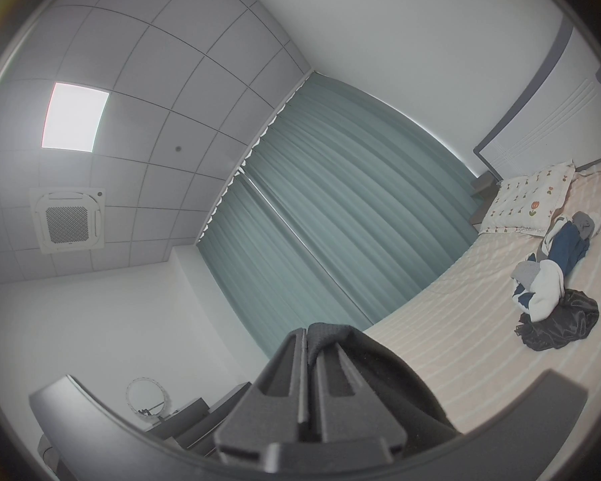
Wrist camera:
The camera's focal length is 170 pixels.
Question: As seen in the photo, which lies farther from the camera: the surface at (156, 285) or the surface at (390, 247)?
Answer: surface at (156, 285)

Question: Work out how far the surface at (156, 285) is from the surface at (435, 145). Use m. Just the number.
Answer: 4.00

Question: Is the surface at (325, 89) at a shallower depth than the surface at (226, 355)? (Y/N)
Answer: Y

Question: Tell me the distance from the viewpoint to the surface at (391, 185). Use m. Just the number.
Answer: 1.46

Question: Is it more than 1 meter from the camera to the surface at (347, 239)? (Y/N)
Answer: Y

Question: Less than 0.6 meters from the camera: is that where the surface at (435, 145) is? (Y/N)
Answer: N

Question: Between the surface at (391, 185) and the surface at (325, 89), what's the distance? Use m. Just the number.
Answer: 1.43

